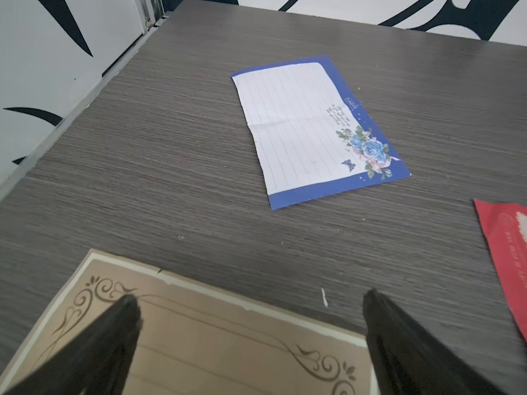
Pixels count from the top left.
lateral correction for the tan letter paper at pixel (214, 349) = Left.
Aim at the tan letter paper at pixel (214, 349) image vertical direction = Down.
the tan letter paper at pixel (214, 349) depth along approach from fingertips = 0.009m.
